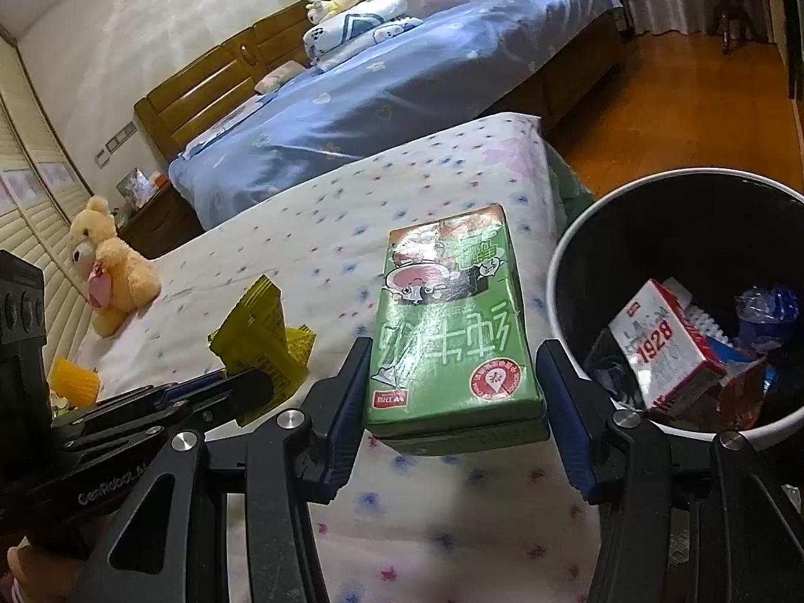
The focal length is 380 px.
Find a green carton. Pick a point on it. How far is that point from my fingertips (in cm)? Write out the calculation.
Where the fingertips would meet: at (458, 353), depth ≈ 12.9 cm
Green carton: at (452, 377), depth ≈ 9.7 cm
Ahead = object depth − fingertip depth = 9.7 − 12.9 = -3.2 cm
Right of the fingertips ≈ -0.2 cm
Down from the fingertips ≈ -0.2 cm
Total distance = √(ahead² + right² + down²) = √((-3.2)² + (-0.2)² + (-0.2)²) = 3.2 cm
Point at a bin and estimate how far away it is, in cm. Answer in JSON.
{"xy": [721, 230], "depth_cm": 23.7}
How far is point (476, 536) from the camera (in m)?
0.114
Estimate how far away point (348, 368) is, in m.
0.099
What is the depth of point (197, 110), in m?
2.001
